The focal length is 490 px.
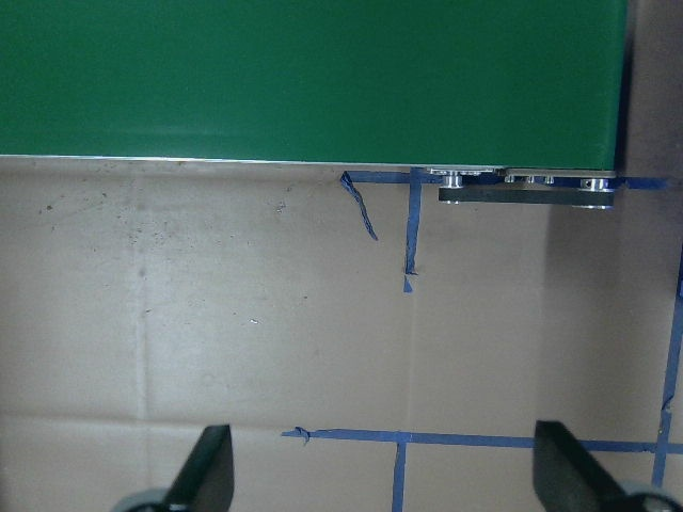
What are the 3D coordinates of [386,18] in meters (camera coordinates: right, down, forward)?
(0.028, -0.166, 0.350)

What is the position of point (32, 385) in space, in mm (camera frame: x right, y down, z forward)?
(-304, 128, 473)

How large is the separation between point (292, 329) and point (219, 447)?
325mm

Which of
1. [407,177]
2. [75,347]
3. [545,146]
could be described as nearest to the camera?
[545,146]

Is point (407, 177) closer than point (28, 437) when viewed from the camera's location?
Yes

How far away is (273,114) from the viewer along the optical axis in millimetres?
362

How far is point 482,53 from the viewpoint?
0.350 metres

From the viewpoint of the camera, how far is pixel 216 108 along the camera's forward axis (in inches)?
14.32

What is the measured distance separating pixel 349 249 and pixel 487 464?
242 millimetres

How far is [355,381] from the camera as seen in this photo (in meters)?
0.459

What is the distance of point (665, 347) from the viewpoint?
441mm

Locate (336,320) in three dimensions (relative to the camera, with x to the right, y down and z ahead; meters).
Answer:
(-0.010, 0.062, 0.452)

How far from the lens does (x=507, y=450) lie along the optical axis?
0.461 m

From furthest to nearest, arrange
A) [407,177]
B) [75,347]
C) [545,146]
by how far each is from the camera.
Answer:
1. [75,347]
2. [407,177]
3. [545,146]

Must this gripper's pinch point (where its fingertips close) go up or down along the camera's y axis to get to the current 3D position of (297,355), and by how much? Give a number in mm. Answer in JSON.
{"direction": "down", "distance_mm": 36}

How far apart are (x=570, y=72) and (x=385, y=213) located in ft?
0.586

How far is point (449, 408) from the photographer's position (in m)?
0.458

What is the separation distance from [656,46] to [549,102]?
14.1cm

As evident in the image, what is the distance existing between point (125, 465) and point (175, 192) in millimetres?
273

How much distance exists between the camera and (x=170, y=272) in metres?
0.452

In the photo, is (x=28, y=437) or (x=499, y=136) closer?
(x=499, y=136)

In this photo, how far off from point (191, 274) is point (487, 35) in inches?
12.40

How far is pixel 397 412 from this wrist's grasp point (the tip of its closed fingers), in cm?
31.6

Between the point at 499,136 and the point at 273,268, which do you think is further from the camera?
the point at 273,268

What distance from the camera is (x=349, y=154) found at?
0.362 m

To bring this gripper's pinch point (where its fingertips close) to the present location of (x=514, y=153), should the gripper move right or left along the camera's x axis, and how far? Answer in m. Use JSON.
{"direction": "right", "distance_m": 0.110}

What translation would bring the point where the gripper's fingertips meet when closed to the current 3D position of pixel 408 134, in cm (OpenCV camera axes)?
(3.3, -14.6, 19.9)
